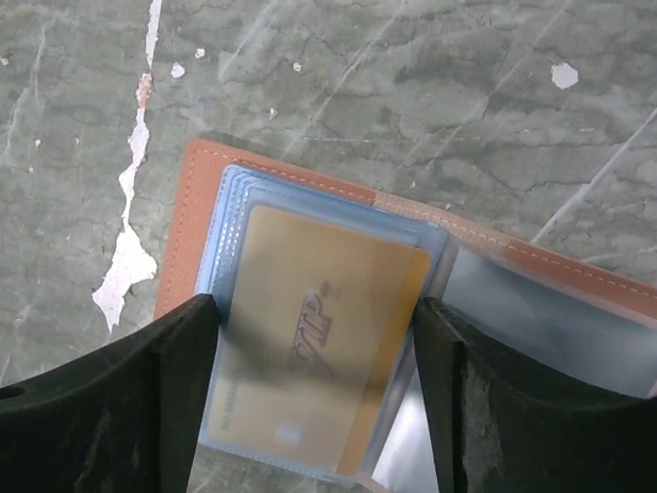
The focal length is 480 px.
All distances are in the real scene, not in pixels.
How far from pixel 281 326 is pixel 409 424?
55mm

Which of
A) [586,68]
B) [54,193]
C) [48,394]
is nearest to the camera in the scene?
[48,394]

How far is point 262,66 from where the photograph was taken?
14.1 cm

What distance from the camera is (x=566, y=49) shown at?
0.133m

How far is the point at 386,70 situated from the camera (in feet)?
0.454

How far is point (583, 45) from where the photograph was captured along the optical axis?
5.20 inches

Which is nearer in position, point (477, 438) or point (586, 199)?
point (477, 438)

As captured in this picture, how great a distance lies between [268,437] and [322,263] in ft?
0.213

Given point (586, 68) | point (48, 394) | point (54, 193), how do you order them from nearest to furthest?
point (48, 394) < point (586, 68) < point (54, 193)

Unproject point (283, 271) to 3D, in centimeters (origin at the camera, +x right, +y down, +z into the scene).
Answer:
(-1.4, 0.8, 14.9)

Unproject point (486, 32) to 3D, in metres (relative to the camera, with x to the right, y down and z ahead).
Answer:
(0.044, -0.060, 0.133)

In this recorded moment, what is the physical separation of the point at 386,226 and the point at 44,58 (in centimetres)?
11.5

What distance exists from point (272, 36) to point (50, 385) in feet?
0.347

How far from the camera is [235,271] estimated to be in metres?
0.152

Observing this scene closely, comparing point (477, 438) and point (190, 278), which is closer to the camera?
point (477, 438)

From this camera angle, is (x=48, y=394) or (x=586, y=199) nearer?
(x=48, y=394)

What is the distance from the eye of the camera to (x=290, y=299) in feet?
0.494

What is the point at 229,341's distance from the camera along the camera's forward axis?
156 millimetres

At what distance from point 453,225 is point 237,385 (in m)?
0.087

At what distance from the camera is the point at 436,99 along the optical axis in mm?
140

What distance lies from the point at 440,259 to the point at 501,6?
72 millimetres

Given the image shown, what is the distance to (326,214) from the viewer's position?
0.143 m

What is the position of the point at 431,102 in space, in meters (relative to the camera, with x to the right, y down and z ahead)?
(0.030, -0.042, 0.140)
